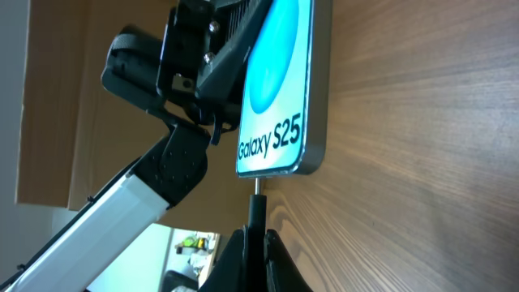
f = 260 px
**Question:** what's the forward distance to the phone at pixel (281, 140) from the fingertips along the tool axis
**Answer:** 0.005 m

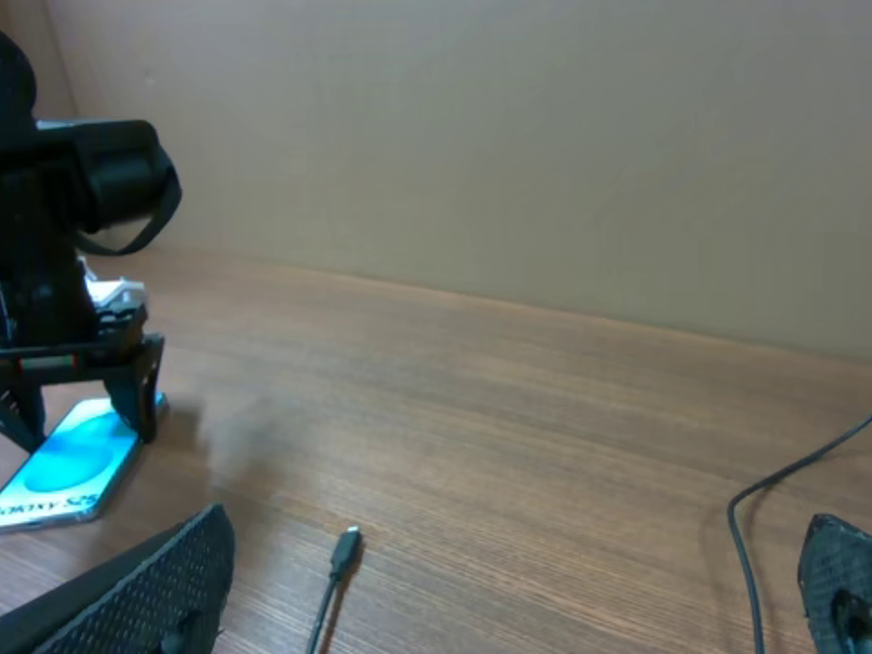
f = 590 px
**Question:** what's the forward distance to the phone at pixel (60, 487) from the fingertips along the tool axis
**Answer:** 0.224 m

